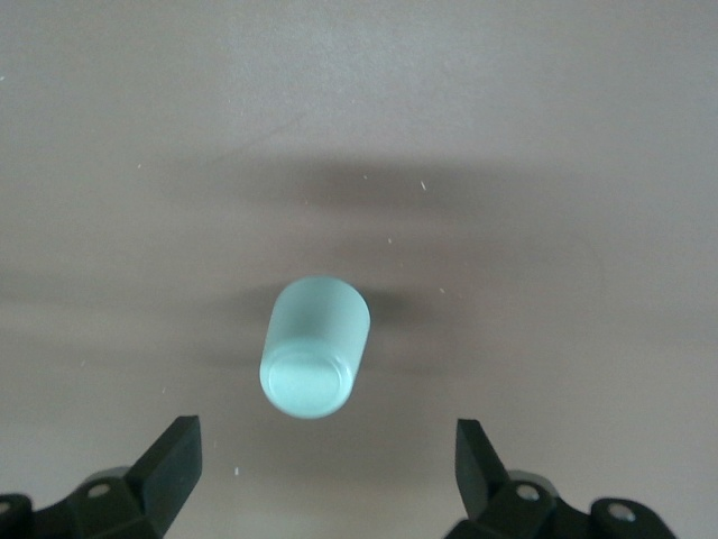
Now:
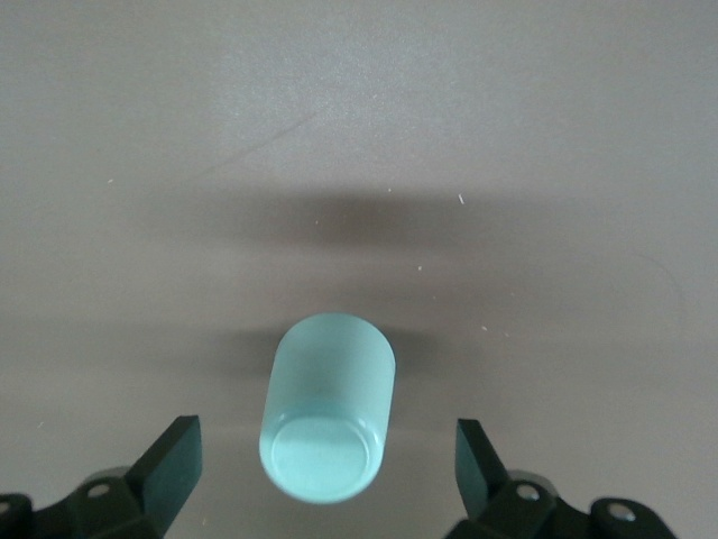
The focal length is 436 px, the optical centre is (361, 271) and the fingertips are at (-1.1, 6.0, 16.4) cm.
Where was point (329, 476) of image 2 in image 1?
[312, 397]
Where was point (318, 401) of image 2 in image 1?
[305, 342]
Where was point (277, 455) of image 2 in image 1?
[273, 380]
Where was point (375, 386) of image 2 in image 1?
[351, 334]
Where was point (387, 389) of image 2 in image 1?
[362, 338]
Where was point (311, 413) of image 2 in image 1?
[299, 352]
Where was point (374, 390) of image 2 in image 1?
[349, 337]
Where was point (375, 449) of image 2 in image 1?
[346, 378]
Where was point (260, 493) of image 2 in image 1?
[260, 421]
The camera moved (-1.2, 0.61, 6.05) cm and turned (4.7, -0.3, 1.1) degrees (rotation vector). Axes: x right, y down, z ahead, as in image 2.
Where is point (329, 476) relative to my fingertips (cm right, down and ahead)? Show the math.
Same point in image 1: (312, 397)
Lens distortion: small
Corrected for the turn = (312, 397) rotated by (-4.7, 0.3, -1.1) degrees = (316, 438)
Parallax in y = 438 - 476 = -38 px
Pixels from centre = 438 - 271 = 167 px
Depth = (focal length · move down - pixels from centre · move ahead) / parallax = (436 · 0.61 - 167 · 6.05) / (-38) = (265.96 - 1010.35) / (-38) = -744.39 / (-38) = 19.6 cm
Right of the camera = (x - centre x) · depth / focal length = (329 - 361) · 19.6 / 436 = -1.4 cm
Down from the camera = (y - centre y) · depth / focal length = (476 - 271) · 19.6 / 436 = 9.2 cm
Offset = (right, down, depth) - fingertips = (-1.4, 9.2, 19.6) - (-1.1, 6.0, 16.4) = (-0.3, 3.2, 3.2) cm
Would the fingertips close on that exact spot? no
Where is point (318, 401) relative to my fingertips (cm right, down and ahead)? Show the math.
Same point in image 1: (305, 342)
Lens distortion: small
Corrected for the turn = (305, 342) rotated by (-4.7, 0.3, -1.1) degrees = (308, 380)
Parallax in y = 380 - 401 = -21 px
Pixels from centre = 380 - 271 = 109 px
Depth = (focal length · move down - pixels from centre · move ahead) / parallax = (436 · 0.61 - 109 · 6.05) / (-21) = (265.96 - 659.45) / (-21) = -393.49 / (-21) = 18.7 cm
Right of the camera = (x - centre x) · depth / focal length = (318 - 361) · 18.7 / 436 = -1.8 cm
Down from the camera = (y - centre y) · depth / focal length = (401 - 271) · 18.7 / 436 = 5.6 cm
Offset = (right, down, depth) - fingertips = (-1.8, 5.6, 18.7) - (-1.1, 6.0, 16.4) = (-0.7, -0.4, 2.3) cm
Would the fingertips close on that exact spot? no
